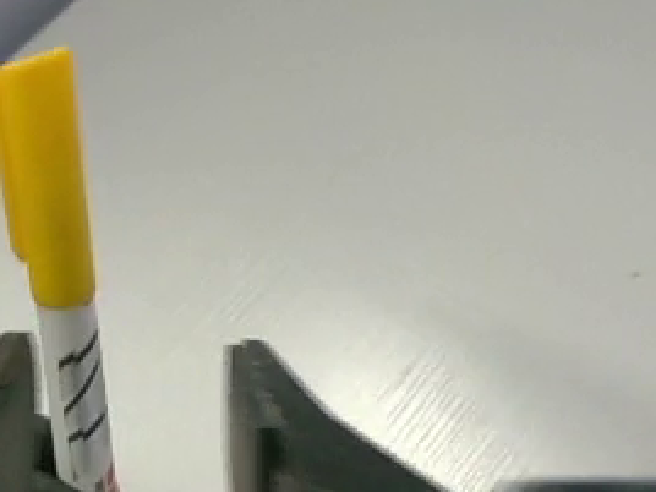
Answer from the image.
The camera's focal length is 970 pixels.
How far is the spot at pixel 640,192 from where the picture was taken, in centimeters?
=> Looks like 48.4 cm.
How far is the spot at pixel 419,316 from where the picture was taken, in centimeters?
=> Looks like 46.8 cm.
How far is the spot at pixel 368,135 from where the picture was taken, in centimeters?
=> Looks like 55.3 cm.
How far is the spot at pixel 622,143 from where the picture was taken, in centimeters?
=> Looks like 50.5 cm.
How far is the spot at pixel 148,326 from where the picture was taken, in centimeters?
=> Looks like 50.4 cm.
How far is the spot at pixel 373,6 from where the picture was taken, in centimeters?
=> Looks like 62.2 cm.
